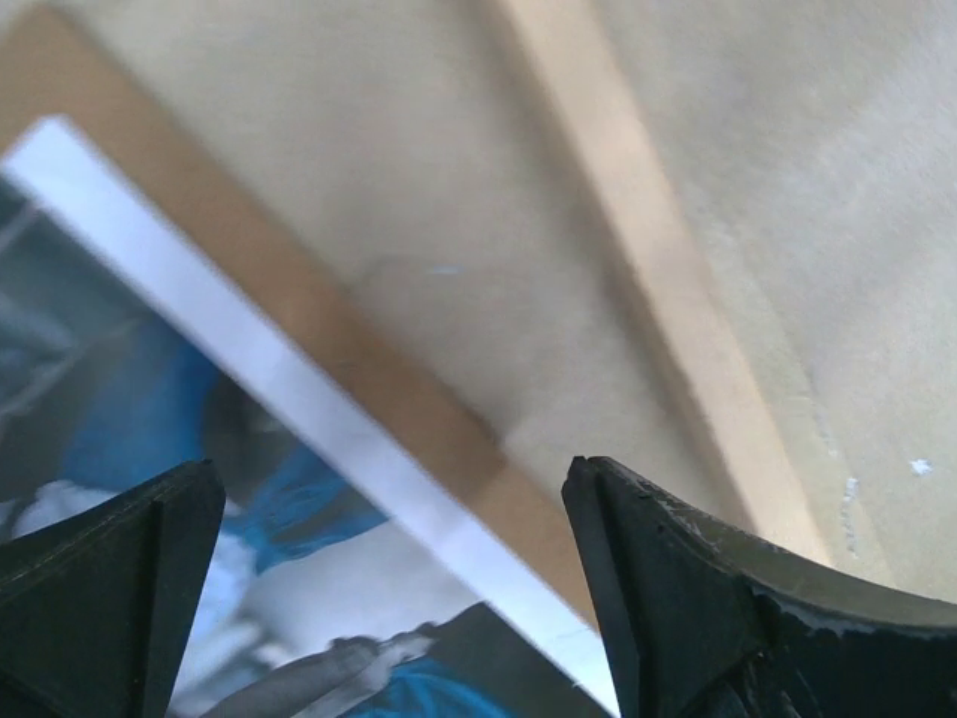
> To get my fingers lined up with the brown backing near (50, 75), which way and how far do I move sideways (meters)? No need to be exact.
left: 0.07 meters
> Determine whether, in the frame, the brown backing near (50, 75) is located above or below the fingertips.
above
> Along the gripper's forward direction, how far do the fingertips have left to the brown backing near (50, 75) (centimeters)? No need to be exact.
about 6 centimeters
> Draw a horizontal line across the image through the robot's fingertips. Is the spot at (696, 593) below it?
yes
